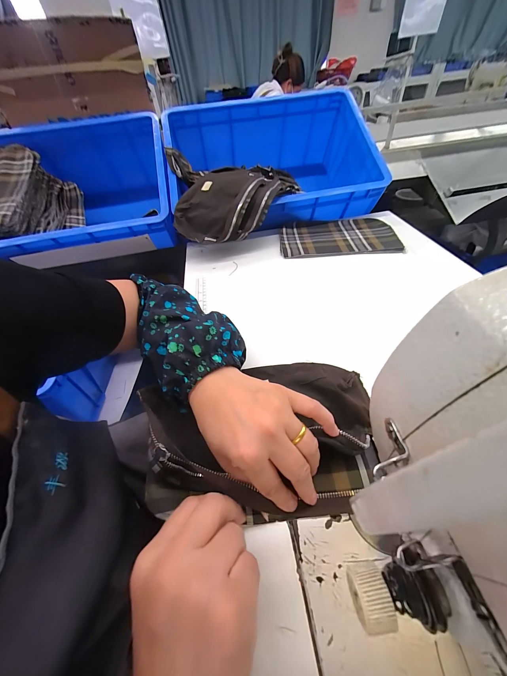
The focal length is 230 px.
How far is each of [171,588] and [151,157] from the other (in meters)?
0.85

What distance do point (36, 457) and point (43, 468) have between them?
15mm

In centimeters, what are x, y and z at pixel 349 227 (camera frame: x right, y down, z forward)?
(23.1, -26.9, 56.3)

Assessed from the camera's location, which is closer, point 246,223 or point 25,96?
point 246,223

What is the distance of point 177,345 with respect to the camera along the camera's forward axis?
22.8cm

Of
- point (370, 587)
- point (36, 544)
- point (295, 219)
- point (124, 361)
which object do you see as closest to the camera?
point (370, 587)

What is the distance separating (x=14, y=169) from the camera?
1.776ft

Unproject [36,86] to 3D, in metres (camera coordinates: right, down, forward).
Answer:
(-0.557, -0.644, 0.596)

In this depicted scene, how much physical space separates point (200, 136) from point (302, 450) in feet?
2.69

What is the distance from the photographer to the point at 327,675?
156 millimetres

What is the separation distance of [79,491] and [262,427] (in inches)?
9.50

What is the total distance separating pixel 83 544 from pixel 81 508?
3.4cm

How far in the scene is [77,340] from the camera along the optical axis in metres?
0.28

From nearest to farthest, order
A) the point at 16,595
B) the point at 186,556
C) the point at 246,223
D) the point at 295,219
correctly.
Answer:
the point at 186,556
the point at 16,595
the point at 246,223
the point at 295,219

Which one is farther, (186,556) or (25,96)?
(25,96)

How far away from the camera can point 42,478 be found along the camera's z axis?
0.23 metres

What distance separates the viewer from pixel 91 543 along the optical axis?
9.97 inches

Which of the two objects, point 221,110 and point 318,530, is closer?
point 318,530

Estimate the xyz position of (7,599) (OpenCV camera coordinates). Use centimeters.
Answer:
(-19.0, 20.1, 17.9)

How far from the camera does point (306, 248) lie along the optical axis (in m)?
0.51

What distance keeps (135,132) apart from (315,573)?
2.950 feet

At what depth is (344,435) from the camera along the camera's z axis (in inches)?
8.57

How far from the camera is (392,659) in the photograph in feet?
0.52
